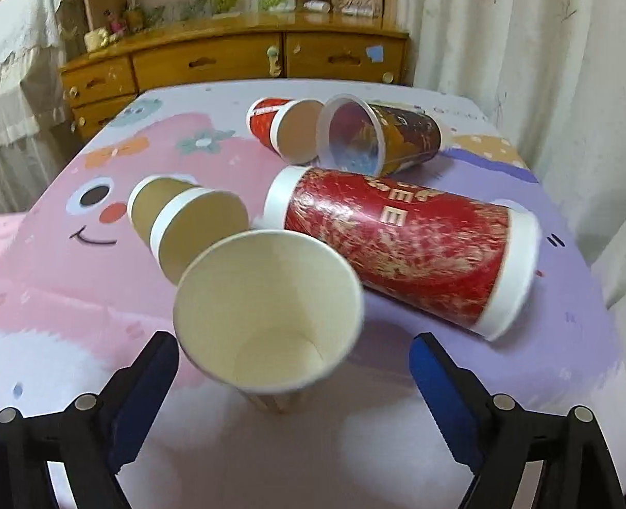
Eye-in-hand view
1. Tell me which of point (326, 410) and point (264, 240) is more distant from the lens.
point (326, 410)
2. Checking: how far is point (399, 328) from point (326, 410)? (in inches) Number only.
3.1
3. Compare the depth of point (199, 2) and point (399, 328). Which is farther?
point (199, 2)
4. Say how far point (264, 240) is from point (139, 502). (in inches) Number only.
7.1
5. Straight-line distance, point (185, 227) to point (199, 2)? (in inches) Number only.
66.5
